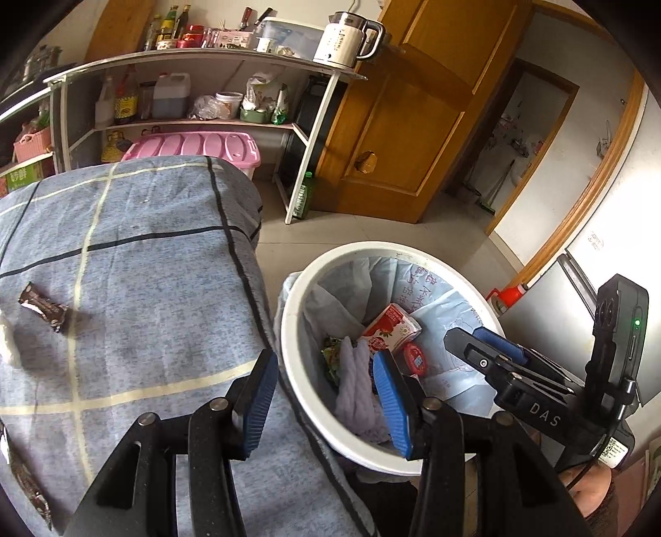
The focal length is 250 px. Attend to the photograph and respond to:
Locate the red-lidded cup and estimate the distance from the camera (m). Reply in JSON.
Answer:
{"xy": [414, 358], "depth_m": 0.302}

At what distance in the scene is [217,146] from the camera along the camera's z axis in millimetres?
799

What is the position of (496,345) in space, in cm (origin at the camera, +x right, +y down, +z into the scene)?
(15.2, 5.1, 18.8)

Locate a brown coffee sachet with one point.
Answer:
(43, 308)

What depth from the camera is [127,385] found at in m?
0.12

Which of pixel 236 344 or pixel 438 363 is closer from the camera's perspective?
pixel 236 344

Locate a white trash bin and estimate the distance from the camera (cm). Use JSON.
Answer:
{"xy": [288, 313], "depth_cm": 20.0}

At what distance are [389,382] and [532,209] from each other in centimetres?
251.8

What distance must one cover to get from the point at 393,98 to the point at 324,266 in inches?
42.49

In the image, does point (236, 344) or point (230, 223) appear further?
point (230, 223)

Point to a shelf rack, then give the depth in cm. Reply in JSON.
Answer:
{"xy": [206, 120], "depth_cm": 81.9}

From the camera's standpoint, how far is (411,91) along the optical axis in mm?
847

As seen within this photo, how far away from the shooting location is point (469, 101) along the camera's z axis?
907 mm

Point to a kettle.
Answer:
(347,39)

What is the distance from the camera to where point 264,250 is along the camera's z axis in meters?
0.98

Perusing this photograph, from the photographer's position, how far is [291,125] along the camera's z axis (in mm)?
1004

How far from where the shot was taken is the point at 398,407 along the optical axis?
0.257 feet

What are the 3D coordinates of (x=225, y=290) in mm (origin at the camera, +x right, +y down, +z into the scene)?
(-83, 1, 194)

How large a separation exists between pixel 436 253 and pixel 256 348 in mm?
1500

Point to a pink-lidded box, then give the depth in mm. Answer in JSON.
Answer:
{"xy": [193, 144], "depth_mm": 769}

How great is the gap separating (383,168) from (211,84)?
97.1 centimetres

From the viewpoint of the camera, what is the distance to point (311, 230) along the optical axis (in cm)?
116.9

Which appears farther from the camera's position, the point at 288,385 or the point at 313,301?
the point at 313,301
